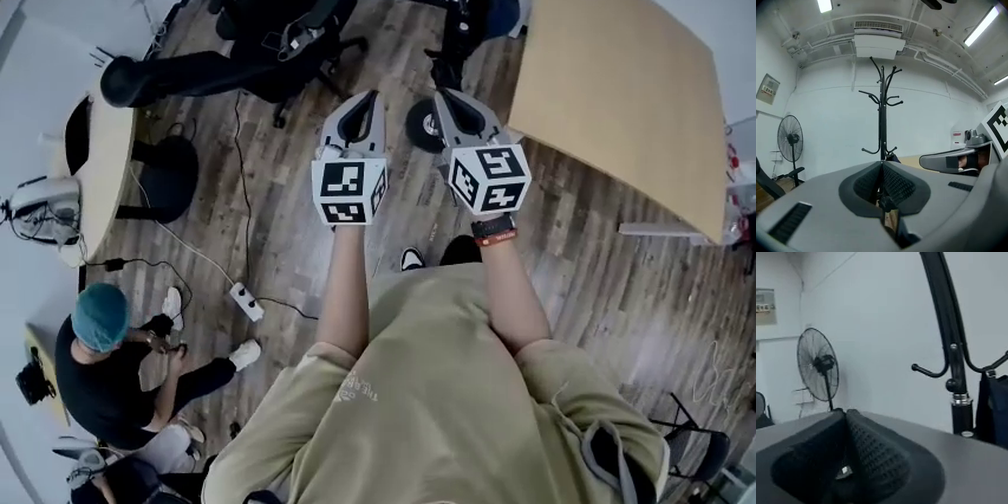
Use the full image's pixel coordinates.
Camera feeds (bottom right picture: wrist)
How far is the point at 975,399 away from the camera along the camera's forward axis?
1.271 metres

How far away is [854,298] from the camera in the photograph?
1.718 m

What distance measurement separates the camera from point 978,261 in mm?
973

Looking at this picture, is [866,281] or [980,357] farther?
[866,281]

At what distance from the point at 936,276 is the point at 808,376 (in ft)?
6.622

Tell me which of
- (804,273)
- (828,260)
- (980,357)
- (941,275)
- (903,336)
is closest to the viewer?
(941,275)

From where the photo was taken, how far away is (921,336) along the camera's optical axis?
1.410 meters

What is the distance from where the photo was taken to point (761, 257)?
175.2cm

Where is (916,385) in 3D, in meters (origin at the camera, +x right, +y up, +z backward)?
(0.303, -0.072, -1.562)

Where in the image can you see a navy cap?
(1005, 415)

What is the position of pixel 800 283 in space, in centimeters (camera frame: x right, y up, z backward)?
(-132.3, 152.2, -231.4)

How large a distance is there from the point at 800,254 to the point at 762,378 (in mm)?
2115

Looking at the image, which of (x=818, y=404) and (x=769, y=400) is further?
(x=818, y=404)

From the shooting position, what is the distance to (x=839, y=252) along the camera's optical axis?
166.6 centimetres

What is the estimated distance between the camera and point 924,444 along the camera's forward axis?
0.081m

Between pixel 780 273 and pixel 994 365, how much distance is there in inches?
115.11

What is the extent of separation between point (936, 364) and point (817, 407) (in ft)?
6.187

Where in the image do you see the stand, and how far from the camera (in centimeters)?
(935, 289), 38.1 centimeters

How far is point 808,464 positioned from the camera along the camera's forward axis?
0.078 m
